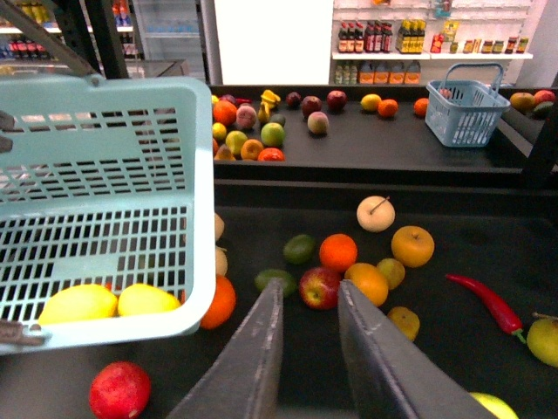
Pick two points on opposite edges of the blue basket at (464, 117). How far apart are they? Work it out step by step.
Physical size: about 26.9 cm
Opposite edges: (428, 105), (509, 105)
Size in pixels = 509 - 428 = 81 px
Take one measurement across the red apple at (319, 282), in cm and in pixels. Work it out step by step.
Physical size: about 7.4 cm
Opposite edges: (315, 308), (322, 267)
Size in pixels = sqrt((322 - 315)^2 + (308 - 267)^2) = 42 px
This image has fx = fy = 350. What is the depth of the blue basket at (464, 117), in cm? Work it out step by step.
Depth = focal length * physical size / size in pixels = 350 * 26.9 / 81 = 116.2 cm
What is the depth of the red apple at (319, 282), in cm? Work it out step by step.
Depth = focal length * physical size / size in pixels = 350 * 7.4 / 42 = 61.7 cm
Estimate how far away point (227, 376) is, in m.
0.06
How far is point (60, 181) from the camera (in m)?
0.48
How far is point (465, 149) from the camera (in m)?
1.20
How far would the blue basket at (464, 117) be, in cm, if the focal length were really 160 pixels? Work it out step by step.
Depth = focal length * physical size / size in pixels = 160 * 26.9 / 81 = 53.1 cm
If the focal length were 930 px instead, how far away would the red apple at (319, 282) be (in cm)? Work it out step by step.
Depth = focal length * physical size / size in pixels = 930 * 7.4 / 42 = 163.9 cm
